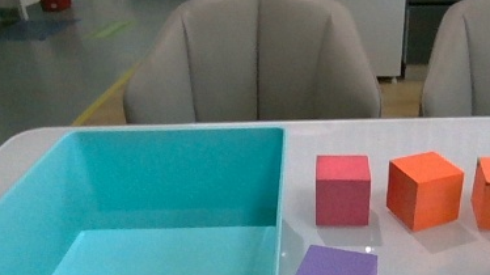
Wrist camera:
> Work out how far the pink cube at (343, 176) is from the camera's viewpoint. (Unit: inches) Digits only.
21.8
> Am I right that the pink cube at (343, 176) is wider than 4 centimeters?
yep
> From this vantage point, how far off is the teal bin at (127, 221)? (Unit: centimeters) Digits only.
58.9
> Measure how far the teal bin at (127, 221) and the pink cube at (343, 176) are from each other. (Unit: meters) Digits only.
0.249
